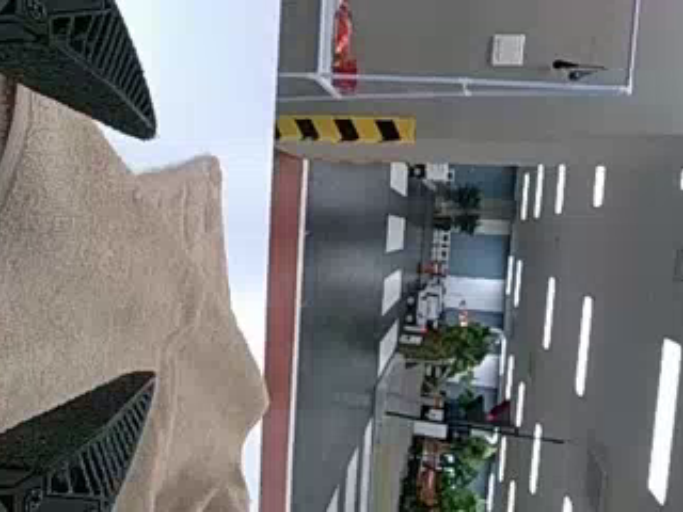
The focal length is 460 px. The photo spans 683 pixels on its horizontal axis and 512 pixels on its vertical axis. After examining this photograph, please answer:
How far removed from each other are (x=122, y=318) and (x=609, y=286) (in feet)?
19.17

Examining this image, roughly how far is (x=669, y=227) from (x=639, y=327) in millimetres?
1031

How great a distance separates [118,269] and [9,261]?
0.08m

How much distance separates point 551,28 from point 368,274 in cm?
379.3

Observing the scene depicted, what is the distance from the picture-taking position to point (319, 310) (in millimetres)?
3695

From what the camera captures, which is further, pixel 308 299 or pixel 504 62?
pixel 308 299

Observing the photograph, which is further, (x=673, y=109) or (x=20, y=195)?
(x=673, y=109)

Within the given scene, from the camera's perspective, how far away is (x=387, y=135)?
2.06m

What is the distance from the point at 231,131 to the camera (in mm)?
457

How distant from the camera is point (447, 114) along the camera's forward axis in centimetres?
197.5

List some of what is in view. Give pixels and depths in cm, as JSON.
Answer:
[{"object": "towel", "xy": [101, 267], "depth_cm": 28.9}]

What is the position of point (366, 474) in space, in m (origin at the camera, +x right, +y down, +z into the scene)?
(0.316, 2.816, 5.939)

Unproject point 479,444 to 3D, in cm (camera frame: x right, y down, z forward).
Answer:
(330.6, 453.7, 1108.4)

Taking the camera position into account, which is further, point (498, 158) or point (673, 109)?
point (498, 158)

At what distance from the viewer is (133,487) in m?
0.35

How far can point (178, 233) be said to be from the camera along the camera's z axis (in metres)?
0.37

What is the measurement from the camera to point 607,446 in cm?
481.6

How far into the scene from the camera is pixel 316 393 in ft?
12.42
